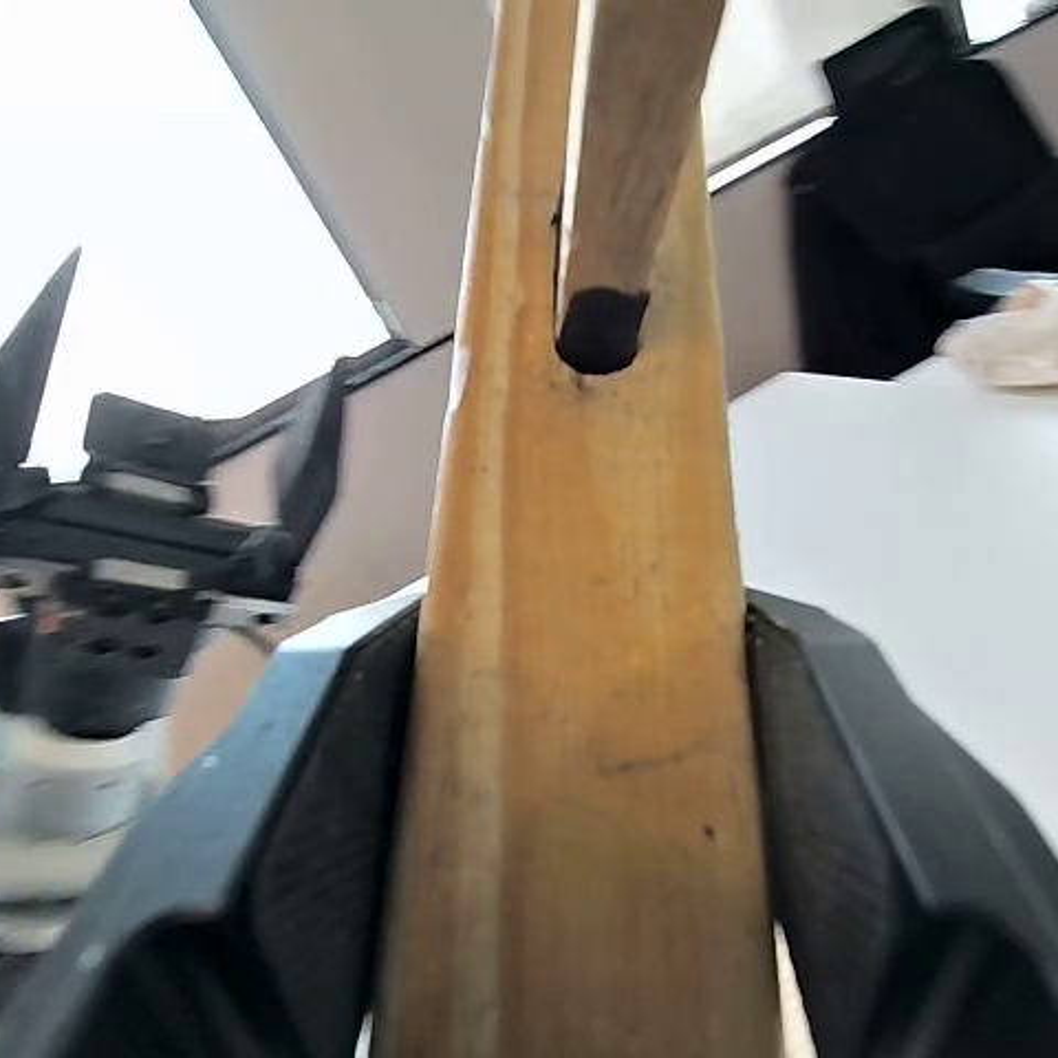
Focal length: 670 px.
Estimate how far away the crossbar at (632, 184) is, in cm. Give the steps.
Real size: about 1.2 cm
Edges: (567, 172), (676, 192)
Size in pixels = sqrt((676 - 567)^2 + (192 - 172)^2) = 111 px
Distance = focal length * real size / size in pixels = 670 * 1.2 / 111 = 7.2 cm
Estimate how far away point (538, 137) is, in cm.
10.9
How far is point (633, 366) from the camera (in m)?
0.096
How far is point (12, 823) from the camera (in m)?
0.264
